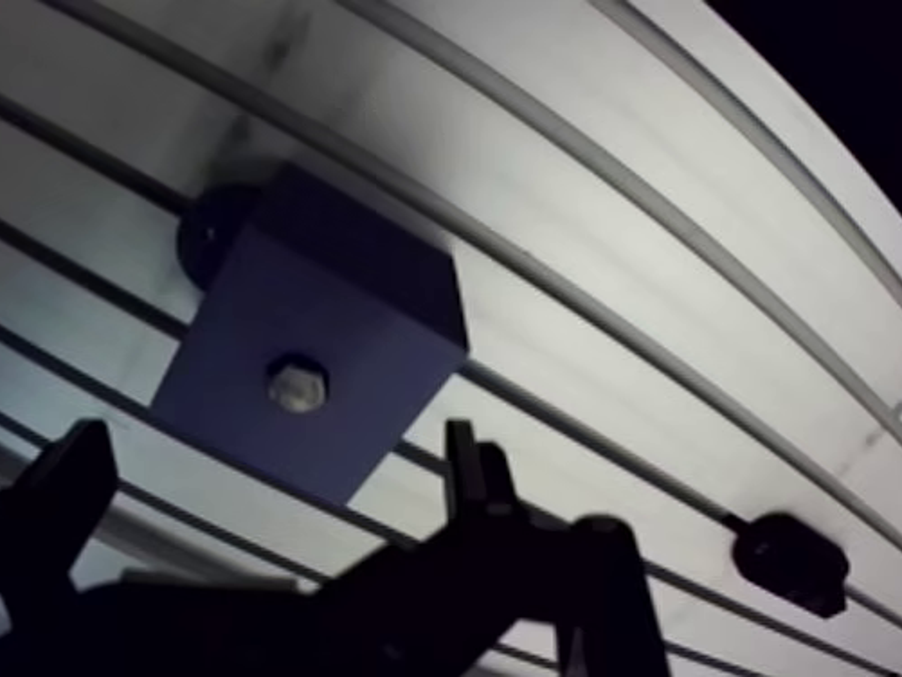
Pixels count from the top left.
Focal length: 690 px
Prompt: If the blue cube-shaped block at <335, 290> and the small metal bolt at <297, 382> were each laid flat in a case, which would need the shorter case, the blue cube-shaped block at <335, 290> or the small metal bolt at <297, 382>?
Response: The small metal bolt.

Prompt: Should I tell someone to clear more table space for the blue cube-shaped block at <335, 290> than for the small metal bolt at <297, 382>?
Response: Yes.

